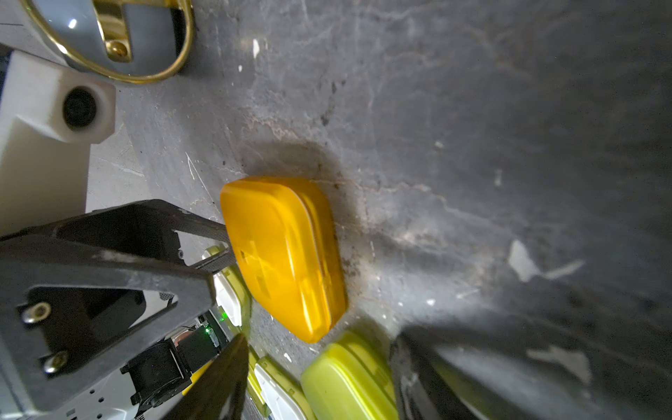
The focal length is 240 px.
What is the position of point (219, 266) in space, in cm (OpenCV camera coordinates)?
(-7.1, 3.6, 16.1)

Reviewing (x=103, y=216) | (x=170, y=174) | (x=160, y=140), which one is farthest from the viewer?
(x=170, y=174)

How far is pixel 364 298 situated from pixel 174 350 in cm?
47.0

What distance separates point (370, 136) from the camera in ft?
0.252

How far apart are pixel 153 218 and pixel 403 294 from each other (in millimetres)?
160

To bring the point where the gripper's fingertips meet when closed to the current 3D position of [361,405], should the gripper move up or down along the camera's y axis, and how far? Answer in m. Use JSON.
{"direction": "down", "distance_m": 0.025}

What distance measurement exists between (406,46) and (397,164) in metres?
0.029

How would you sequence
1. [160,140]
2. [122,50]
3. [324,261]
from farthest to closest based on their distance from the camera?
[160,140], [122,50], [324,261]

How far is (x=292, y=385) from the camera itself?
0.222m

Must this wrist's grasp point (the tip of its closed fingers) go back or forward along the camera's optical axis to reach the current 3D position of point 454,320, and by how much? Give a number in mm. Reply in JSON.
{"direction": "back", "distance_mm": 18}

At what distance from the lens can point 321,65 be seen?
0.081m

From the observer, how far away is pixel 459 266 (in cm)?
7.0

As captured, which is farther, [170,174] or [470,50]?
[170,174]

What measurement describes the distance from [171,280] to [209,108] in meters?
0.104

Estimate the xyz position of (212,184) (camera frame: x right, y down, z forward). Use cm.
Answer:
(-9.7, -2.1, 20.5)

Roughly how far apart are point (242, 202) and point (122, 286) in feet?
0.205

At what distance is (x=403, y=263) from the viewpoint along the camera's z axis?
0.085 meters

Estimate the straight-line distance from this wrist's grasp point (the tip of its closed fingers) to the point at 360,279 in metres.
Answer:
0.029

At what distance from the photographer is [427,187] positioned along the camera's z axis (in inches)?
2.71

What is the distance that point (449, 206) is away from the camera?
0.066 meters

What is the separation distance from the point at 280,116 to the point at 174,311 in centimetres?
10.0

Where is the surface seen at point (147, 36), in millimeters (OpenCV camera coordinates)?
(-93, -86, 124)

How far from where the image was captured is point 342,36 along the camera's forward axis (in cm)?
7.2

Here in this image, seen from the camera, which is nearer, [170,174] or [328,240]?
[328,240]

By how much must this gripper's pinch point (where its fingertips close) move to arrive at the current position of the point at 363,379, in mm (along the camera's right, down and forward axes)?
(16, 17, 5)

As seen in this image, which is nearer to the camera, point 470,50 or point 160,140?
point 470,50

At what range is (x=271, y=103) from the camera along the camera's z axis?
0.355ft
